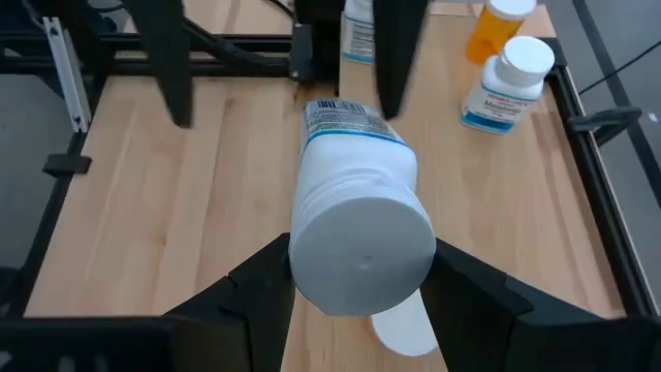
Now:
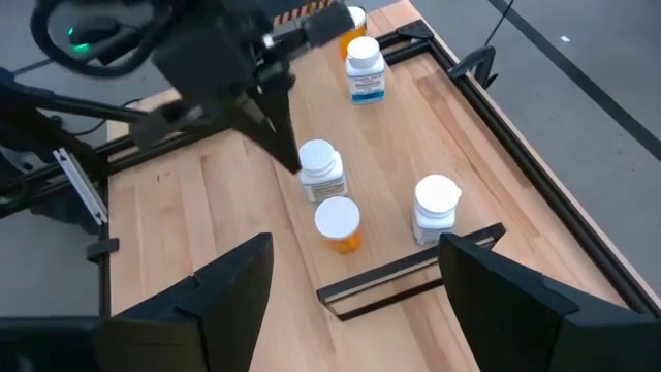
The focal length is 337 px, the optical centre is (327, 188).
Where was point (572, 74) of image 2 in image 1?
[645, 159]
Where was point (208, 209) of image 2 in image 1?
[212, 168]
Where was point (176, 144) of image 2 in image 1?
[202, 70]
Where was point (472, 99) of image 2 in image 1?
[586, 167]
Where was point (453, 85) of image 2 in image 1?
[566, 138]
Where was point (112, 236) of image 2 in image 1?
[84, 153]
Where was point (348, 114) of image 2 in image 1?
[451, 133]
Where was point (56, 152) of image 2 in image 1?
[47, 20]
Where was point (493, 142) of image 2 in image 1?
[592, 232]
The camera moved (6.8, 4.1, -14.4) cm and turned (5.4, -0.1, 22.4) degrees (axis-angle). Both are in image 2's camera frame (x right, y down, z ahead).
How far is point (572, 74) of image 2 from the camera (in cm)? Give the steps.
Same point in image 1: (645, 159)
Lens distortion: small
Without the rotation = (645, 159) rotated by (-5.4, 0.1, -22.4) degrees = (611, 73)
Disparity in x = 611 - 572 = 39 px
Pixels from centre = 611 - 327 = 284 px
Depth = (focal length * move right - pixels from centre * move ahead) / disparity = (337 * 6.8 - 284 * (-14.4)) / 39 = (2291.6 - (-4089.6)) / 39 = 6381.2 / 39 = 163.6 cm
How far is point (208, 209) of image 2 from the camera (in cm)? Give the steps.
Same point in image 1: (212, 168)
Lens distortion: small
Without the rotation = (212, 168) rotated by (-5.4, 0.1, -22.4) degrees = (219, 244)
Disparity in y = 244 - 209 = 35 px
Pixels from centre = 244 - 188 = 56 px
Depth = (focal length * move down - pixels from centre * move ahead) / disparity = (337 * 4.1 - 56 * (-14.4)) / 35 = (1381.7 - (-806.4)) / 35 = 2188.1 / 35 = 62.5 cm
